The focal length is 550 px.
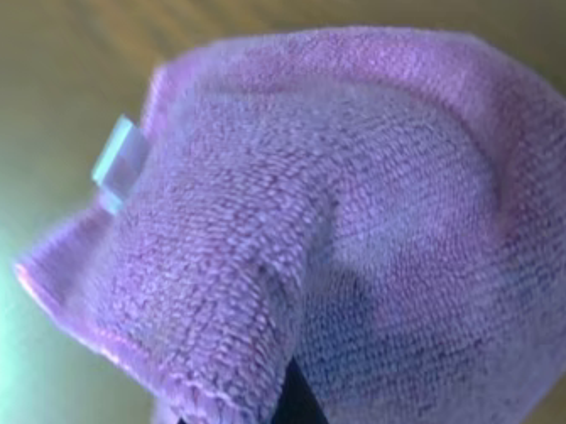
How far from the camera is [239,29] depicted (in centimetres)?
25.6

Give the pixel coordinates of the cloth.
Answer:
(384,223)

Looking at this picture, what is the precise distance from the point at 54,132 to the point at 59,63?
33 millimetres

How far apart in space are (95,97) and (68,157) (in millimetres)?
31

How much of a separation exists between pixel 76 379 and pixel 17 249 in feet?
0.209

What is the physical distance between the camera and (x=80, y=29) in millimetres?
246

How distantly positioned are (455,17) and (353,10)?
5.1 centimetres

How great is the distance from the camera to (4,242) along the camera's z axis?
0.238m

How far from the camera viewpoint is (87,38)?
246 mm

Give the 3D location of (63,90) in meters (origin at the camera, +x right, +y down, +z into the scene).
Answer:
(-0.101, -0.056, 0.244)

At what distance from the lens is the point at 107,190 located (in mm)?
234

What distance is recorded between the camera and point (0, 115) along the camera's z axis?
0.240 meters

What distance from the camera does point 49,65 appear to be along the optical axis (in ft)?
0.799

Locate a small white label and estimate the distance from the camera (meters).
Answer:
(115,164), 0.238 meters

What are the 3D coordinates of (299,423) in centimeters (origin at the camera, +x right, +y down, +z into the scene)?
(0.2, 2.6, 6.9)

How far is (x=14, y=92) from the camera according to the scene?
241 mm
